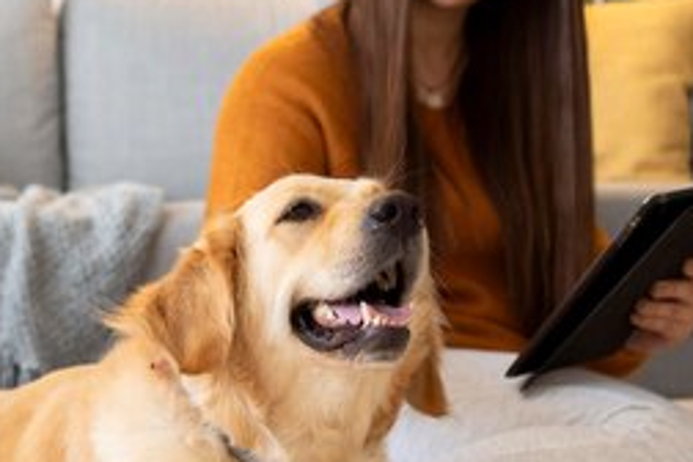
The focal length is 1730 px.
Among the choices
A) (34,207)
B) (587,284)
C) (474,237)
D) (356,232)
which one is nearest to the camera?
(356,232)

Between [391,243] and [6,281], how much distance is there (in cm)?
125

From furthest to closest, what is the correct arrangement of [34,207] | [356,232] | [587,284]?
[34,207], [587,284], [356,232]

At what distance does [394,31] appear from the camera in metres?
2.21

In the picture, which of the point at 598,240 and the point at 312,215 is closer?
the point at 312,215

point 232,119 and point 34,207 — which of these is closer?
point 232,119

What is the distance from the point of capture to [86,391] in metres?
1.77

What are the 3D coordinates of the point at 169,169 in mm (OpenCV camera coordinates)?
(-367, -128, 3570)

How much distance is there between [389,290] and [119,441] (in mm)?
302

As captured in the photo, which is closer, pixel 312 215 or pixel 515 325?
pixel 312 215

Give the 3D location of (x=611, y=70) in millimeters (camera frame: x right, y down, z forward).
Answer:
(523, -318, 3474)

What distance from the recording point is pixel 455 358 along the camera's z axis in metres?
2.21

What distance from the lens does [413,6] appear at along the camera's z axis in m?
2.28

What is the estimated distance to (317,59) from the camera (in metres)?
2.21

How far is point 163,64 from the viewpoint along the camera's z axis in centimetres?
364

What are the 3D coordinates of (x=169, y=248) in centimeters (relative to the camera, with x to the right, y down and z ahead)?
(-29, 3, 280)

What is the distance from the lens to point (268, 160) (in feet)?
6.78

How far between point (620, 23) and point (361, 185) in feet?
6.56

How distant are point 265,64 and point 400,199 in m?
0.61

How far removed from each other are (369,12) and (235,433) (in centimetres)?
79

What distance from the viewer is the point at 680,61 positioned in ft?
11.4

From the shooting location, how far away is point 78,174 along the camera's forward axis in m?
3.60

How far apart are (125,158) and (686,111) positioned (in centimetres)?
113
